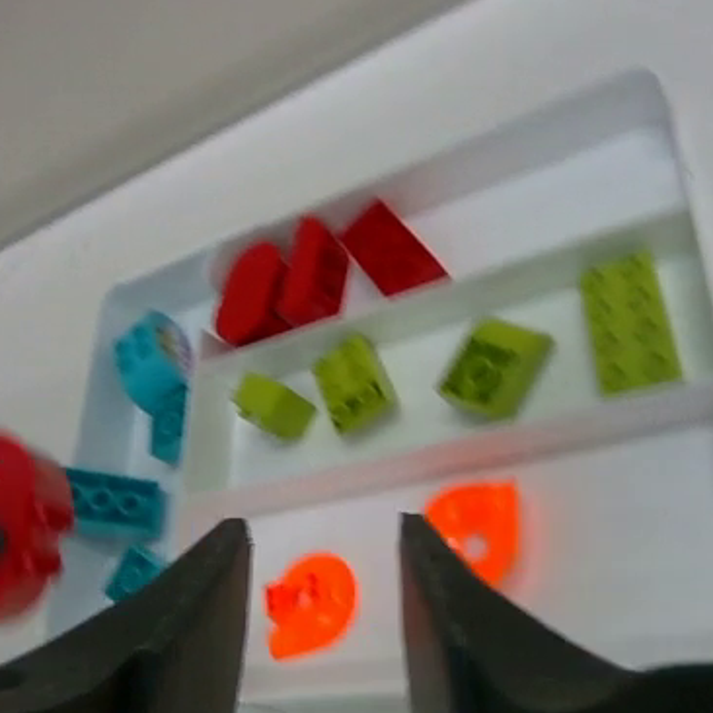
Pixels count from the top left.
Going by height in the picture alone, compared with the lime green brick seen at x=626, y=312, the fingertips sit lower.
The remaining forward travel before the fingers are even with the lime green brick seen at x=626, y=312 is 0.159 m.
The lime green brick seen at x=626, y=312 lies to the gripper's right.
